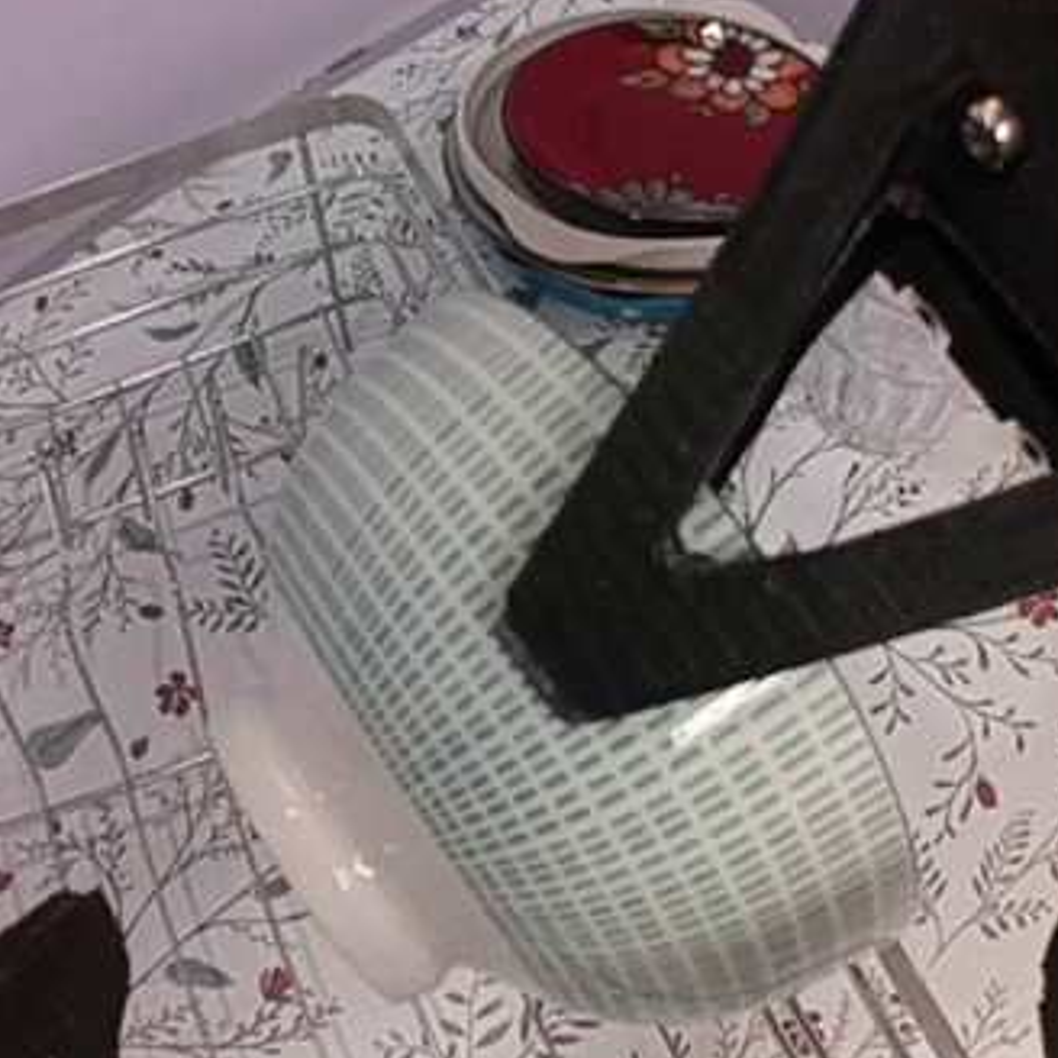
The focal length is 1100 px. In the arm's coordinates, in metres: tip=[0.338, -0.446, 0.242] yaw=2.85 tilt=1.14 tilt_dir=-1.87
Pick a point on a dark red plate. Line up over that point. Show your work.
Dark red plate: pixel (649, 120)
Going straight down, the gripper lands at: (582, 997)
Gap right in the picture ≈ 0.034 m
Gap up in the picture ≈ 0.399 m
Picture right, in the arm's axes = (cos(yaw), sin(yaw)) = (cos(2.85), sin(2.85)) = (-0.958, 0.287)
Picture up, in the arm's axes = (-sin(yaw), cos(yaw)) = (-0.287, -0.958)
Move = gap right * picture right + gap up * picture up = 0.034 * (-0.958, 0.287) + 0.399 * (-0.287, -0.958) = (-0.147, -0.372) m
Goal = tip + move = (0.338, -0.446) + (-0.147, -0.372) = (0.191, -0.818) m
Distance to move = sqrt((-0.147)^2 + (-0.372)^2) = 0.400 m
Lined up before the move (within 0.02 m)? 0.400 >= 0.02, so no
